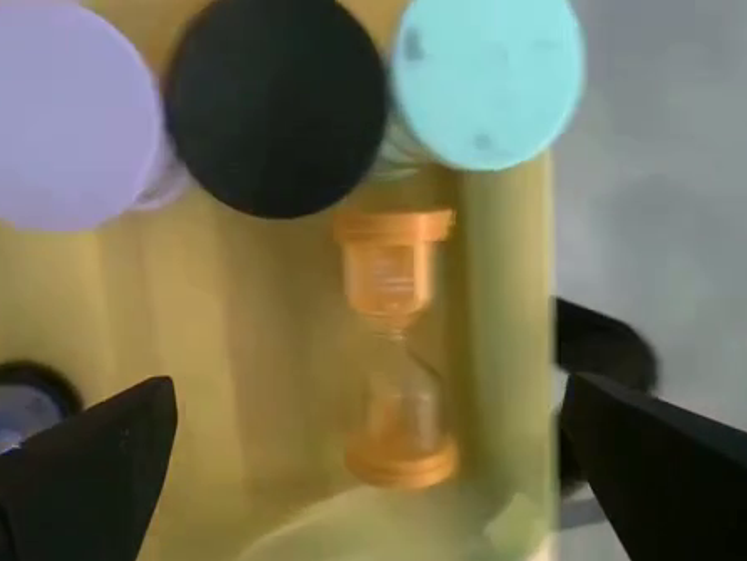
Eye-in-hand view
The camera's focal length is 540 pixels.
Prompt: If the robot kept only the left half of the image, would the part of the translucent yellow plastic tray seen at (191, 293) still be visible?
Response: yes

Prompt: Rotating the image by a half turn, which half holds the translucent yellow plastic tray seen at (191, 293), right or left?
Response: right

